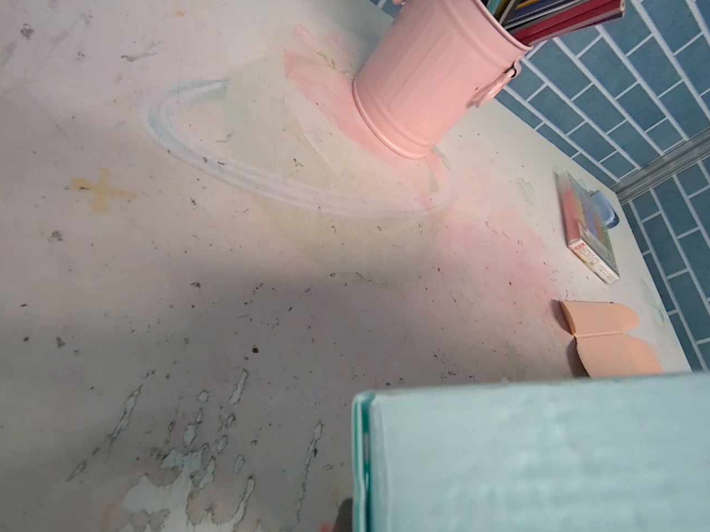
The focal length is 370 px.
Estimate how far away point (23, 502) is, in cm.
12.3
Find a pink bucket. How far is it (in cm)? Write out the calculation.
Pixel: (444, 61)
Edges: (359, 110), (484, 5)
Span in pixels = √((484 - 359)² + (110 - 5)²) = 163 px
Physical span ≈ 11.8 cm
Depth = focal length · physical span / span in pixels = 370 · 11.8 / 163 = 26.8 cm
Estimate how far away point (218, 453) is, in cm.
16.3
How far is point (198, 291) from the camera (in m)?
0.184
